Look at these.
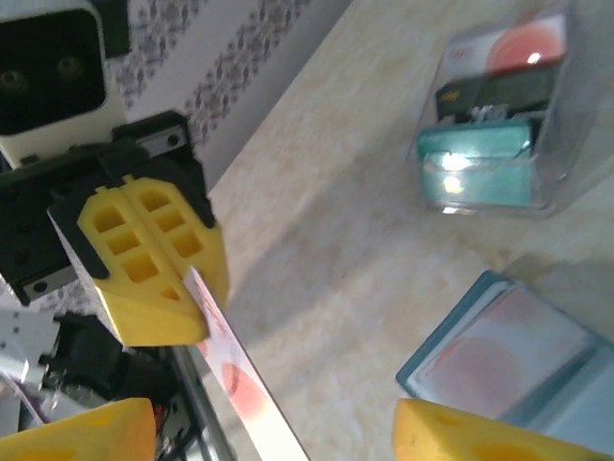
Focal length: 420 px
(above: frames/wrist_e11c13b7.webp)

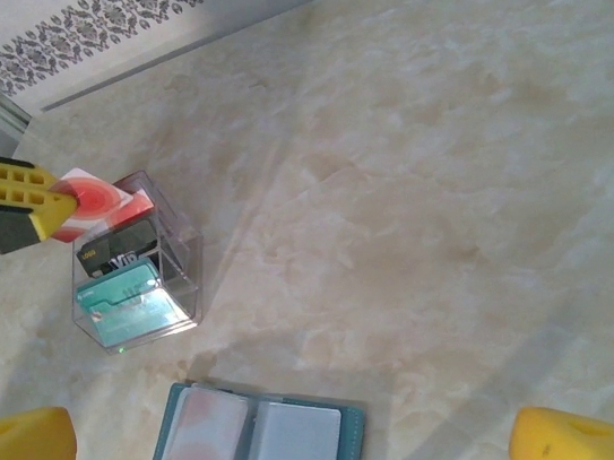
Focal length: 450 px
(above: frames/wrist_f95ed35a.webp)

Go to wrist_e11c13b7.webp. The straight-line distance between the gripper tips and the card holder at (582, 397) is 8.3 inches.
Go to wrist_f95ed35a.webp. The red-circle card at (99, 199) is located 12.5 inches from the end effector's fingertips.
